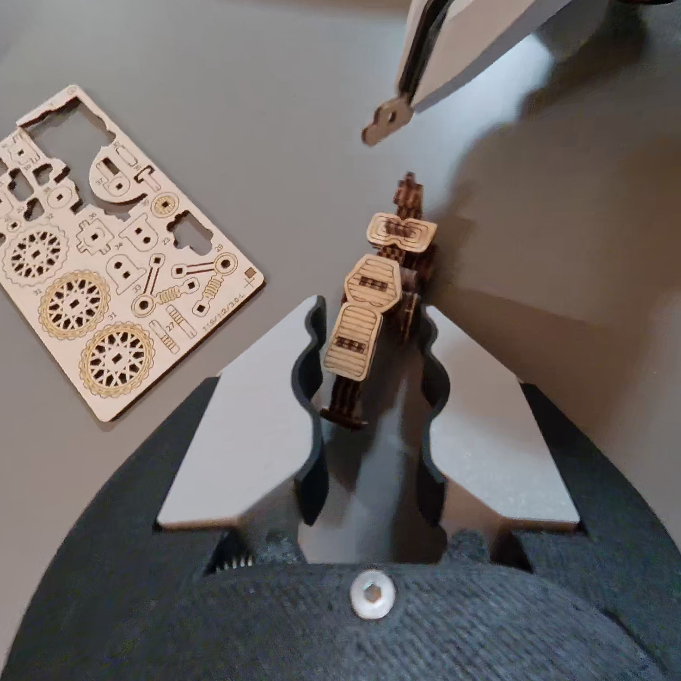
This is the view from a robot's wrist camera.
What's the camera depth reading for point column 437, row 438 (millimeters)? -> 76 millimeters.
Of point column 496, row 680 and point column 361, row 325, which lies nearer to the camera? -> Point column 496, row 680.
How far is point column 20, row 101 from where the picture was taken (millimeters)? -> 228 millimeters.
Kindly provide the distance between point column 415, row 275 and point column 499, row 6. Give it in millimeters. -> 79 millimeters.
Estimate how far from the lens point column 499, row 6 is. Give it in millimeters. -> 100 millimeters.
